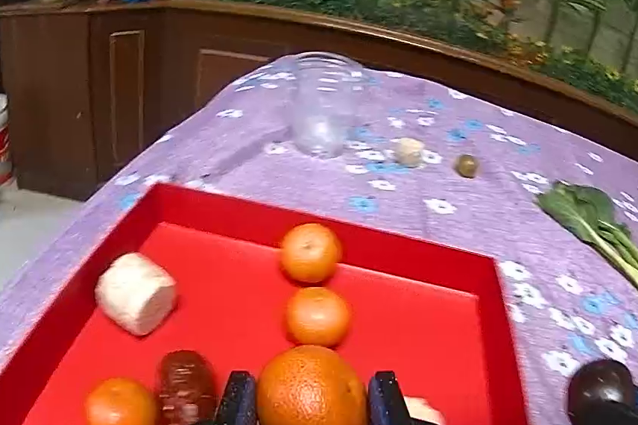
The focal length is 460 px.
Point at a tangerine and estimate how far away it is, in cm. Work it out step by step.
Location: (312, 251)
Edges: (280, 253), (340, 253)
Size in pixels = 340 - 280 = 60 px
Real size ~ 3.6 cm
Distance from the camera = focal length * real size / size in pixels = 460 * 3.6 / 60 = 27.6 cm
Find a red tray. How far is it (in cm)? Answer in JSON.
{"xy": [428, 309], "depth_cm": 28.6}
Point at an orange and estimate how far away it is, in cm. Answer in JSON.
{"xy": [312, 416], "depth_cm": 11.0}
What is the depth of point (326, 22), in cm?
118.6
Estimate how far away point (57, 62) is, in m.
1.21
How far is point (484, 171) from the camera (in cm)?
46.9
